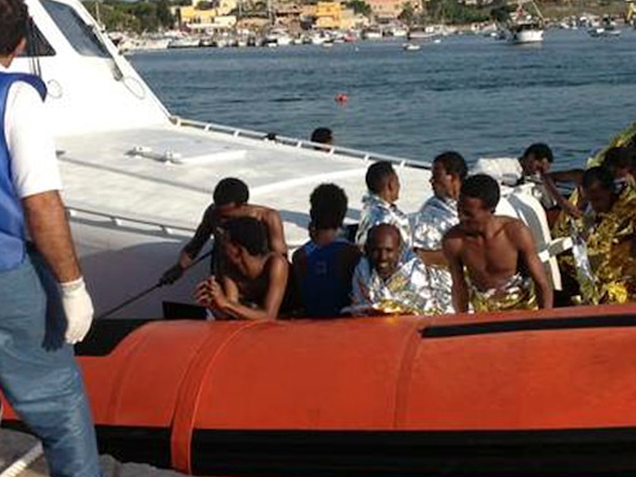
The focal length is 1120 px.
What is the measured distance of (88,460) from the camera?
11.0ft

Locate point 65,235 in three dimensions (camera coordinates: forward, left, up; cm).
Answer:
(301, 67, 1)

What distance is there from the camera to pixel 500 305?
206 inches

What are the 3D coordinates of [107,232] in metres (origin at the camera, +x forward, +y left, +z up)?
(6.83, 1.27, 0.04)

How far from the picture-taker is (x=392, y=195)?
616 cm

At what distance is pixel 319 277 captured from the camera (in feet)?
17.7

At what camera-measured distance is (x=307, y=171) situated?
802cm

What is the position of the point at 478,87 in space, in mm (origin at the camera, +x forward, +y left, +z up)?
(44461, -6412, 6025)

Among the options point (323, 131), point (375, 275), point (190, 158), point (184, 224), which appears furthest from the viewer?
point (323, 131)

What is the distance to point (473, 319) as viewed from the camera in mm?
4329

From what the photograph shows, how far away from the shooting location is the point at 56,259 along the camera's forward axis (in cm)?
300

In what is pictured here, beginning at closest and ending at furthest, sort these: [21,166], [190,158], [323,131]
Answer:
[21,166]
[190,158]
[323,131]

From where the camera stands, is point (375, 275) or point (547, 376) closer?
point (547, 376)

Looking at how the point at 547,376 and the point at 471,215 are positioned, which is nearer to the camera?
the point at 547,376

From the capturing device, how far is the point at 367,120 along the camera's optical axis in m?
32.8

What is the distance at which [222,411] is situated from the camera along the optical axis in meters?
4.32

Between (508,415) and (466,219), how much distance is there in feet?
4.88

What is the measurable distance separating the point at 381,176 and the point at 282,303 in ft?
3.76

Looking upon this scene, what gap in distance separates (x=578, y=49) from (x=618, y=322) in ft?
249

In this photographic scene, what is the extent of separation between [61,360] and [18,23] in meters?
0.96

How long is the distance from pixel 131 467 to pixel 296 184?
3764 mm

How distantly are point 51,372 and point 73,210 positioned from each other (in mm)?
3842

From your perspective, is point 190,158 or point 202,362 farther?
point 190,158
